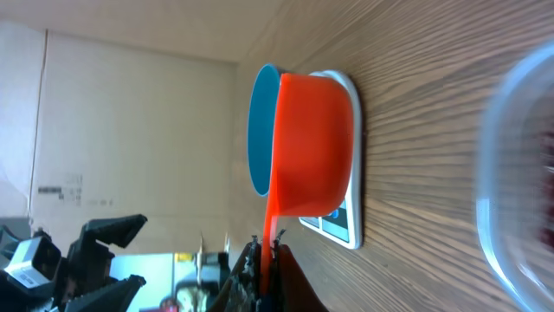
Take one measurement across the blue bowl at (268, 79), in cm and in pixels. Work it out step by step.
Physical size ≈ 16.8 cm
Edge pixels: (254, 189), (268, 64)
Size in the image = √((268 − 254)² + (189 − 64)²) = 126 px
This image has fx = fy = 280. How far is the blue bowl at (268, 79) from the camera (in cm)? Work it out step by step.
Depth = focal length × physical size / size in the image = 280 × 16.8 / 126 = 37.3 cm
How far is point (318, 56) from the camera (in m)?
0.450
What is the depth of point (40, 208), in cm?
98.7
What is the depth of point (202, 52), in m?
0.959
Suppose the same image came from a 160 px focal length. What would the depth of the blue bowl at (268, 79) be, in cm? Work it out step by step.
Depth = focal length × physical size / size in the image = 160 × 16.8 / 126 = 21.3 cm
